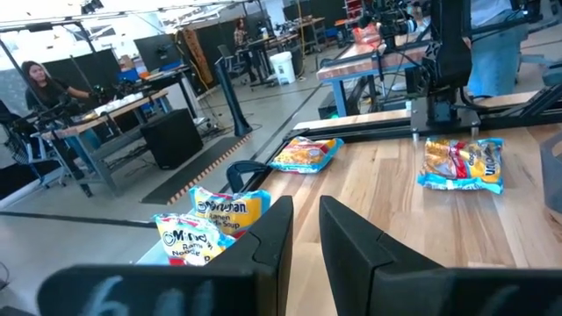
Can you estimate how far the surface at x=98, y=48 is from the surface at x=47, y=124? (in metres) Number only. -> 1.83
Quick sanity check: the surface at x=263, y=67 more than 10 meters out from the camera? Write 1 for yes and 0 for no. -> 0
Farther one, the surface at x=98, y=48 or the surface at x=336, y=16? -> surface at x=336, y=16
